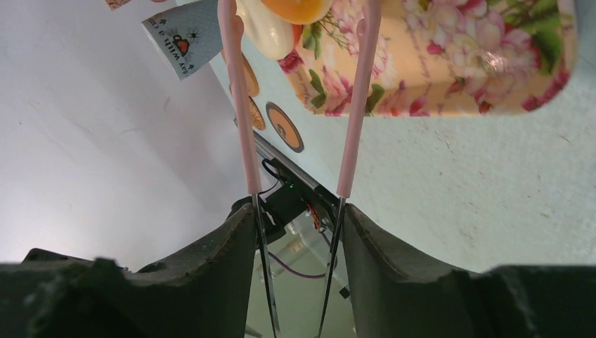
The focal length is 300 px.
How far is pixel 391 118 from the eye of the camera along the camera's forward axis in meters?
0.207

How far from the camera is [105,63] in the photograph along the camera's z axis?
0.580 meters

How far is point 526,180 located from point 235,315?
0.473 ft

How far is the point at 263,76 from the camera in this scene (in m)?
0.376

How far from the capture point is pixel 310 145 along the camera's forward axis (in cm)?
38.8

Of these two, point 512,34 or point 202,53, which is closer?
point 512,34

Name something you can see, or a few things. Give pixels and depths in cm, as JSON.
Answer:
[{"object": "small white tag", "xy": [184, 34], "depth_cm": 31.3}]

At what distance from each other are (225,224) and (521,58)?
0.406 ft

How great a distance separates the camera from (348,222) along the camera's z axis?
0.388 ft

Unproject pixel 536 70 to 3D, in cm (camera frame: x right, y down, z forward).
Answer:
(8.5, -3.5, 10.7)

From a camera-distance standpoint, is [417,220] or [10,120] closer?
[417,220]

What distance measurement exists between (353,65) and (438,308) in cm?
17.6

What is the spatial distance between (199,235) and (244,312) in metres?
0.835

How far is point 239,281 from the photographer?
0.101 m

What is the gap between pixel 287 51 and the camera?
0.216m

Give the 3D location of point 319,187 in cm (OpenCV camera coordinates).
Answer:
(3.1, 3.0, 49.6)

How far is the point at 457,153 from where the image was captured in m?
0.173

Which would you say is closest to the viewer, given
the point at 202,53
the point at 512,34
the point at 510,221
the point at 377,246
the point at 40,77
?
the point at 377,246
